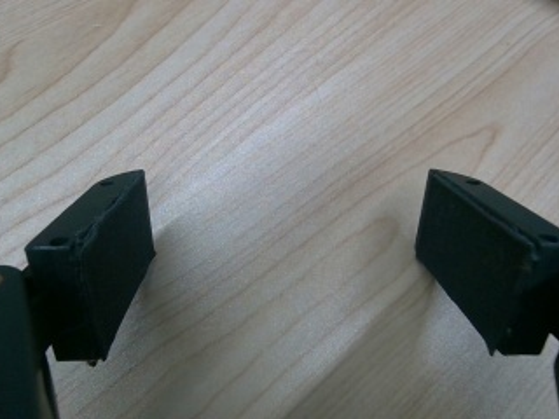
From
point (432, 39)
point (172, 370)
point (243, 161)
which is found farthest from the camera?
point (432, 39)

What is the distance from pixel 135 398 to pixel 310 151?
90 millimetres

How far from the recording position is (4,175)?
0.379 feet

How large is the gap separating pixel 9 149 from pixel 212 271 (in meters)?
0.08

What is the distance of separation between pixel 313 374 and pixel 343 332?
14 mm

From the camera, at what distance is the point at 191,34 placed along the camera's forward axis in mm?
142

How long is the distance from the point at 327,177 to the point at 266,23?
6.9 cm

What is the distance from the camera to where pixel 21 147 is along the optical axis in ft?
0.39

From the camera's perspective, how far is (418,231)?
0.11 metres

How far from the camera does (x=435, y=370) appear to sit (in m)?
0.11

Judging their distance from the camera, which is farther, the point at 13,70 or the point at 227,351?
the point at 13,70

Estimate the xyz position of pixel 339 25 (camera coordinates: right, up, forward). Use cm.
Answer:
(2.3, 7.2, 14.9)

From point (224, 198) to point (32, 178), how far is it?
0.06 meters

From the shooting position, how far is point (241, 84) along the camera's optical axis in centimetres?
13.5

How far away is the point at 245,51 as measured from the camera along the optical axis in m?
0.14

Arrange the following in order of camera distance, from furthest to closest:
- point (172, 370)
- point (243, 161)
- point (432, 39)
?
point (432, 39)
point (243, 161)
point (172, 370)

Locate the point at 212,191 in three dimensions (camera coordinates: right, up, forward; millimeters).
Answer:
(-22, 6, 120)

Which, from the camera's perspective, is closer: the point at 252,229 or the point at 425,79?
the point at 252,229

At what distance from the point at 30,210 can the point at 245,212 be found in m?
0.07

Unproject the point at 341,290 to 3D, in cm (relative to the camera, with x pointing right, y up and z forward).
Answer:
(1.8, -2.4, 11.3)

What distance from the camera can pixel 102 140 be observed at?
0.12m

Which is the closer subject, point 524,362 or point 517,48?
point 524,362

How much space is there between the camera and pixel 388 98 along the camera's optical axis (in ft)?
0.45
